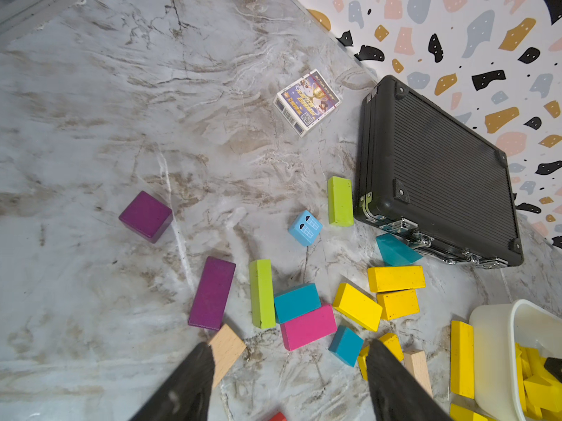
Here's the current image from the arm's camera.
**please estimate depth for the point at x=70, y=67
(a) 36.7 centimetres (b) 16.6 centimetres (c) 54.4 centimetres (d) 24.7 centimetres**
d

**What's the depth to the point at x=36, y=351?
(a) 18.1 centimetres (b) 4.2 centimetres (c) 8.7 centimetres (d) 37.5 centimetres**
a

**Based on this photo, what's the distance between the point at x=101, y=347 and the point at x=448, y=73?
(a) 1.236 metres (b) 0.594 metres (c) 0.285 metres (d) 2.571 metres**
b

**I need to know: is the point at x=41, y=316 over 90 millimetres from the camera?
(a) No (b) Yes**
b

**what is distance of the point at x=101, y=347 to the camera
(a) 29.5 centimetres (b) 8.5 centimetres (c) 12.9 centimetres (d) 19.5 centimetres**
d

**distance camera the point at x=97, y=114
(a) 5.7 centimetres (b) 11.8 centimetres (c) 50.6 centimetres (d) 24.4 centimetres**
d

